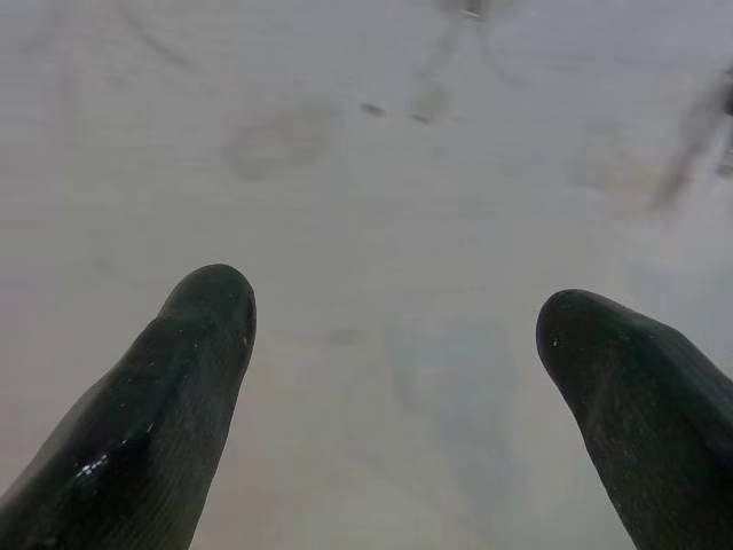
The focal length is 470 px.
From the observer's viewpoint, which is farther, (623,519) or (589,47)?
(589,47)

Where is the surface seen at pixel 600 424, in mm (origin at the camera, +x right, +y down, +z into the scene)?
(39, 25, 80)

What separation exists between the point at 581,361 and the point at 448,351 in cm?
33.5

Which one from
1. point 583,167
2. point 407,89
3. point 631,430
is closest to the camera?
point 631,430

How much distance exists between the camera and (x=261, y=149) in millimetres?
304

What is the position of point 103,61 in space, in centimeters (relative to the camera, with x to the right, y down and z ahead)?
(-15.2, -12.2, 26.2)

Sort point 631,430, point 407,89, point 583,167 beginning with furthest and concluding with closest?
point 583,167 → point 407,89 → point 631,430

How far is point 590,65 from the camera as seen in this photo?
327mm

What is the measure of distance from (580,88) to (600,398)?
31.7 cm

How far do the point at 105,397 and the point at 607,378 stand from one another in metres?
0.077

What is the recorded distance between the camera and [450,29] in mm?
295

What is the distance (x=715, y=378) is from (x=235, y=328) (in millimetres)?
78

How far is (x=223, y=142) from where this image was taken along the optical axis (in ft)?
0.974

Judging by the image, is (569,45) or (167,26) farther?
(569,45)

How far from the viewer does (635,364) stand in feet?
0.237

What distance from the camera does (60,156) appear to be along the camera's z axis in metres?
0.279

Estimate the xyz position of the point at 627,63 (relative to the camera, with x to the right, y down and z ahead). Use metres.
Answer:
(0.183, -0.153, 0.333)

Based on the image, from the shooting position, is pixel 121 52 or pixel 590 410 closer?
pixel 590 410

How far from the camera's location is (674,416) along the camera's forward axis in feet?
0.209

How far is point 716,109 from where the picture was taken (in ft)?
1.202

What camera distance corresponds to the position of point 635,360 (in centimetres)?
7.2

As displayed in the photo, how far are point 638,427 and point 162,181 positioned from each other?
30.0 centimetres

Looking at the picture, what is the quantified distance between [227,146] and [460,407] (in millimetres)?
316
